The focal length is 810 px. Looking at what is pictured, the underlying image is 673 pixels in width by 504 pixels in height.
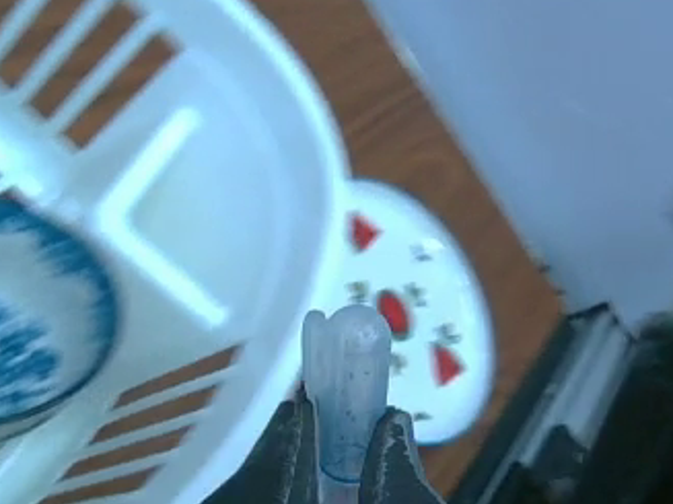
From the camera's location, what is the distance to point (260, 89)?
0.385 metres

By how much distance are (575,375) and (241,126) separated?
1.568ft

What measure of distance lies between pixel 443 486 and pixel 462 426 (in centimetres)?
4.6

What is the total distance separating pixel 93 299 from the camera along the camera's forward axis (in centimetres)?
34.2

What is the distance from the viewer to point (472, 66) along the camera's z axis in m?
0.817

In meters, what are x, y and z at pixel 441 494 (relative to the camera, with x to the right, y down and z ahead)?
(0.076, 0.176, 0.569)

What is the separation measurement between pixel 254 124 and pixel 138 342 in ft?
0.384

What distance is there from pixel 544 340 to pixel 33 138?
0.490m

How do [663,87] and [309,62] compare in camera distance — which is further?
[663,87]

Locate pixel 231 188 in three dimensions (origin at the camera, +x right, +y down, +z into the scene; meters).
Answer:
(-0.051, -0.031, 0.404)

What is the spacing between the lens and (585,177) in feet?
2.628

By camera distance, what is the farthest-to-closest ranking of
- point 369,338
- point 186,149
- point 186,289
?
point 186,149 > point 186,289 > point 369,338

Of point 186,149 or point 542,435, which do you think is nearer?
point 186,149

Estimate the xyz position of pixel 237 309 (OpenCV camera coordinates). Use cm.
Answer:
(-4.4, 2.6, 36.6)

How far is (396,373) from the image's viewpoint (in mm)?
576

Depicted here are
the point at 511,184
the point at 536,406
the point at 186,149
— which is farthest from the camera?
the point at 511,184

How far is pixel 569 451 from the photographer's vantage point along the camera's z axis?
677mm

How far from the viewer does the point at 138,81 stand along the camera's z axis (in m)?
0.465

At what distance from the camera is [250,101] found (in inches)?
15.35

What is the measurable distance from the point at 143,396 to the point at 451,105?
548 millimetres

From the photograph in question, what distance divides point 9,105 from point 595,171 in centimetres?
56.2

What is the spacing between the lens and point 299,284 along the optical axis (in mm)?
341

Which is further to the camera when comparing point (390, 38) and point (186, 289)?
point (390, 38)
